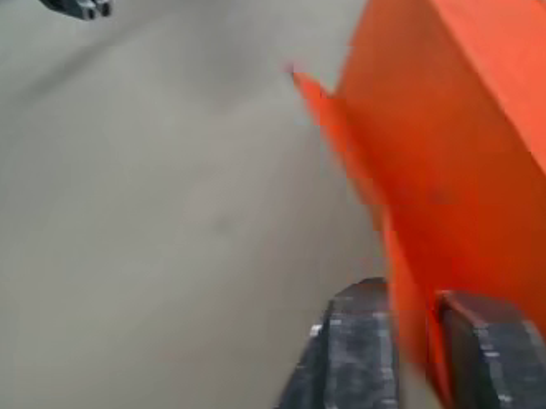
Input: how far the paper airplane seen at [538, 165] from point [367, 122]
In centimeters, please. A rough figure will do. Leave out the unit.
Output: 5
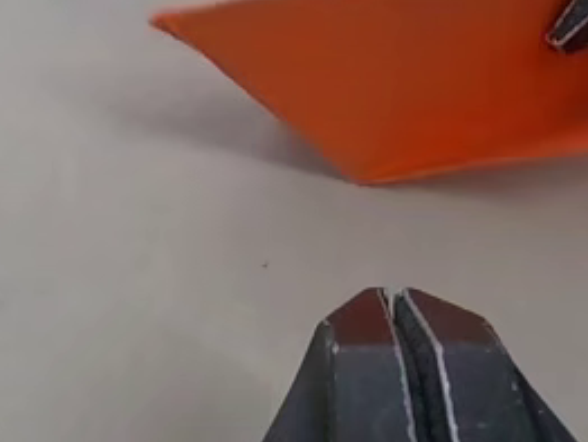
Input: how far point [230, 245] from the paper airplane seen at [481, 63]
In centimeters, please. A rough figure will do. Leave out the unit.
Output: 6
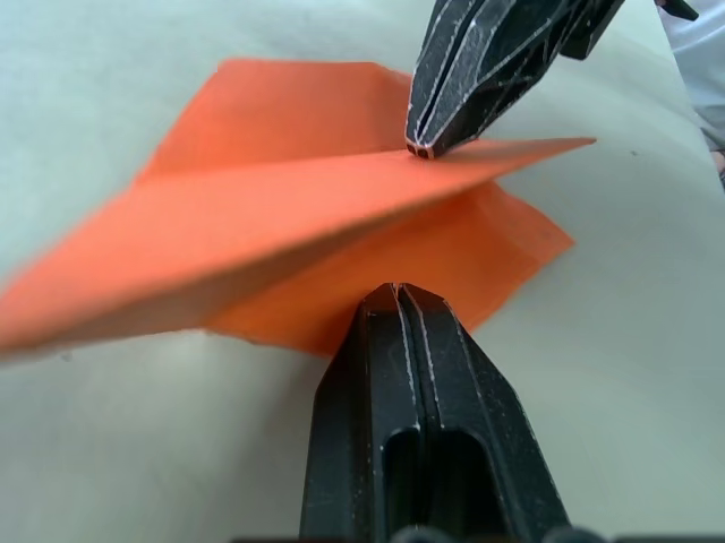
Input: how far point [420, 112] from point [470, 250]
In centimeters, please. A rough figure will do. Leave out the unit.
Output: 4
